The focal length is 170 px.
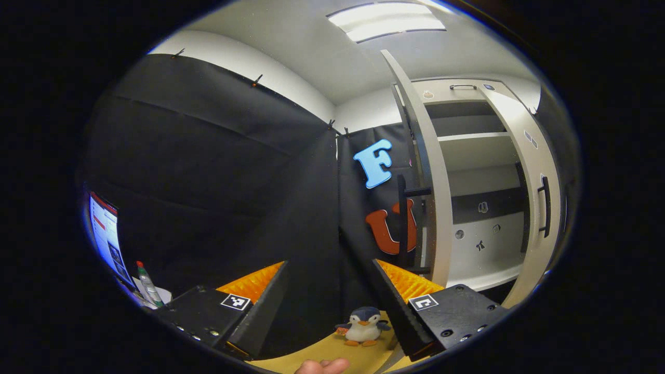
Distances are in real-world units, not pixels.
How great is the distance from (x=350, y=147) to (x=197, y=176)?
0.992m

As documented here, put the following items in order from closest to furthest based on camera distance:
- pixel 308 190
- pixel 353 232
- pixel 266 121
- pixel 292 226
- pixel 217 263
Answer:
pixel 217 263 → pixel 266 121 → pixel 292 226 → pixel 308 190 → pixel 353 232

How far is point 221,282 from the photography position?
1.313 feet

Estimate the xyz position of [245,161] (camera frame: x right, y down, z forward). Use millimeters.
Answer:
(-337, -121, 560)

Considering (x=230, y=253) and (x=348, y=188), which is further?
(x=348, y=188)

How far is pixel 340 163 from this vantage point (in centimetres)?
115.2

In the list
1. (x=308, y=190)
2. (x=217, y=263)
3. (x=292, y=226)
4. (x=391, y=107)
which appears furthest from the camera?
(x=391, y=107)

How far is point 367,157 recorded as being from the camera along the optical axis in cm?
105.2

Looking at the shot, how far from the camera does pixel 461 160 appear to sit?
0.443 meters

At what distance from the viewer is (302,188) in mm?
820

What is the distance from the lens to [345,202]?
1.060 meters

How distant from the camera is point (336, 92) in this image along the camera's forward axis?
1619 mm

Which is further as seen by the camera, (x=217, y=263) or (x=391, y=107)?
(x=391, y=107)

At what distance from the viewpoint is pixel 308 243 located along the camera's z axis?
79.8cm

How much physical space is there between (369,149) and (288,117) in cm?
56.0

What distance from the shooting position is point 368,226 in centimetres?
99.8

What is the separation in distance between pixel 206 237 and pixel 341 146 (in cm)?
104.7

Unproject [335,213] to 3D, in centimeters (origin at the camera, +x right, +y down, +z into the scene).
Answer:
(-0.2, 16.5, 106.1)

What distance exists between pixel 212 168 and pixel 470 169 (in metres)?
0.931

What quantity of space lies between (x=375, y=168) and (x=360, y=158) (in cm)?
13.4

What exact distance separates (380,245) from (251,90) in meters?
1.135

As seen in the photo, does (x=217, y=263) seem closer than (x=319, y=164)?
Yes

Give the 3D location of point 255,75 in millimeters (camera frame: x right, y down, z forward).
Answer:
(-589, -960, 838)
